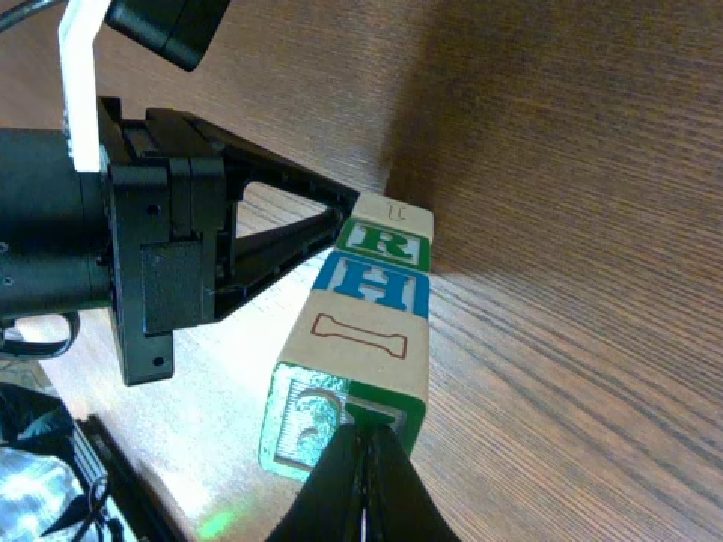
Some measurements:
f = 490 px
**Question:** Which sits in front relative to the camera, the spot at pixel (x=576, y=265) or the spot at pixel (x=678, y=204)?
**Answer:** The spot at pixel (x=678, y=204).

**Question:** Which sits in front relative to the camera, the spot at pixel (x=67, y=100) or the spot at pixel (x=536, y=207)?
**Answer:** The spot at pixel (x=67, y=100).

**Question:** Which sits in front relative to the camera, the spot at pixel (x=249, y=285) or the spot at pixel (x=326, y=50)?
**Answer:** The spot at pixel (x=249, y=285).

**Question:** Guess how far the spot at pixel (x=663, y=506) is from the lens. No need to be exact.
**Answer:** 0.16 m.

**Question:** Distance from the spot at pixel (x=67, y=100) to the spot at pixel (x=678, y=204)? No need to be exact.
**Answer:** 0.17 m.

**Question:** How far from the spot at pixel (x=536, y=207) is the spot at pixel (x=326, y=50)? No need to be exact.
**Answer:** 0.13 m.

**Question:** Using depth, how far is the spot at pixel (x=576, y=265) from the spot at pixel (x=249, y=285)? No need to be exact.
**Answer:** 0.11 m.

